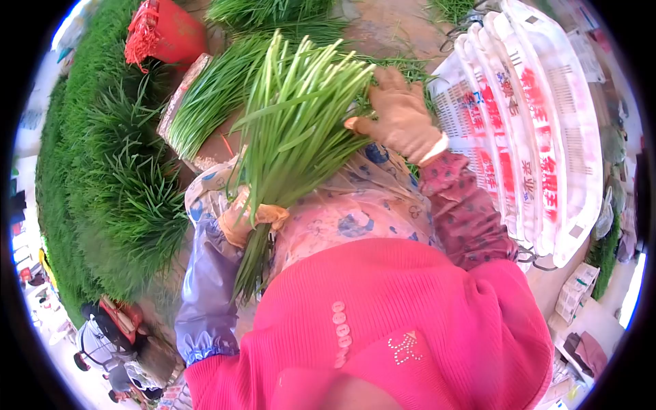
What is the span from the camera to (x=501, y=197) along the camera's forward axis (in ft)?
1.536

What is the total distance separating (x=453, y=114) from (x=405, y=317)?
0.720m

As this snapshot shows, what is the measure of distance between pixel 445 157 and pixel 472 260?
145 mm

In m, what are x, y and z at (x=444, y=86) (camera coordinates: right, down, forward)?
(0.409, -0.409, 0.590)

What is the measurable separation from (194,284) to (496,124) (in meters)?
0.778

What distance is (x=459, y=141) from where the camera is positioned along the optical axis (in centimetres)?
65.0

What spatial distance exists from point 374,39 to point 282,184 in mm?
845

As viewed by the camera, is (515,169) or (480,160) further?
(480,160)

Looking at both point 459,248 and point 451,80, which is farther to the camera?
point 451,80

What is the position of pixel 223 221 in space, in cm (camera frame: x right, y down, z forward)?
(-16.1, 3.2, 28.6)

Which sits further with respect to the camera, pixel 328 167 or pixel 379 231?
pixel 328 167

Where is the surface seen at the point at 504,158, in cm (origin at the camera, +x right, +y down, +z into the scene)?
(50.6, -12.3, 44.3)

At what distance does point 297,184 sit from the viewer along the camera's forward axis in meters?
0.319

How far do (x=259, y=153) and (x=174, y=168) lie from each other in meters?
0.746

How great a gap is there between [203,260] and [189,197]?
0.245 metres

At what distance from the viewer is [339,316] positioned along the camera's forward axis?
0.576 ft

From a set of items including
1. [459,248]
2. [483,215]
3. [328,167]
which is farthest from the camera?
[328,167]

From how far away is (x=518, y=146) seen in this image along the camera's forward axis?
1.177 feet

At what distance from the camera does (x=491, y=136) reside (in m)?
0.441

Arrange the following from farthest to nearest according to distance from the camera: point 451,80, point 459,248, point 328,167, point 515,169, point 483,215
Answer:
point 451,80 → point 515,169 → point 328,167 → point 459,248 → point 483,215

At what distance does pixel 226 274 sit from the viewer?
10.93 inches

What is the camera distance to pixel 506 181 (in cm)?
45.8

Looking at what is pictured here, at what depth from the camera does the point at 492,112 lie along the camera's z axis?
409mm
